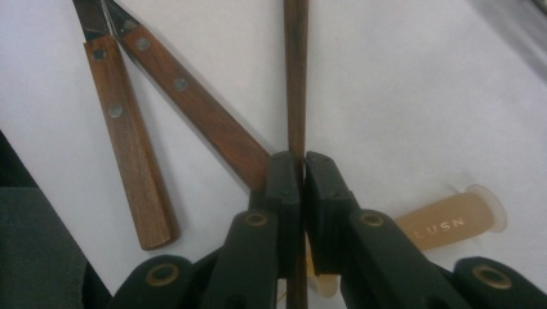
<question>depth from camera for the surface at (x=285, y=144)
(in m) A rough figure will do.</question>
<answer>0.13 metres</answer>
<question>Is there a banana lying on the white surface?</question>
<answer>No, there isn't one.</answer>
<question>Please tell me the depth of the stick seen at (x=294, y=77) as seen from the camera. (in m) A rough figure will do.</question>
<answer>0.13 metres</answer>
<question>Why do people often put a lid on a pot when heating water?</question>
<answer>A lid keeps the heat in, so the water boils sooner.</answer>
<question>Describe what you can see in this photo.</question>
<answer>Black gripper jaws reach in from the bottom over a white surface, with a thin brown rod running between them. Two tools with riveted wooden handles lie on the left, and a tan object with pale lettering lies on the right. A dark area shows at the lower left corner.</answer>
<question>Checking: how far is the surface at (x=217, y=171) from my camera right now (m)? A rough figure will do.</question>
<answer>0.13 metres</answer>
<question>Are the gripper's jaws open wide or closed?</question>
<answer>The jaws are nearly closed, with a thin brown rod lined up between them.</answer>
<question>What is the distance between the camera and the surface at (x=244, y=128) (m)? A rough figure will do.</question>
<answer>0.12 metres</answer>
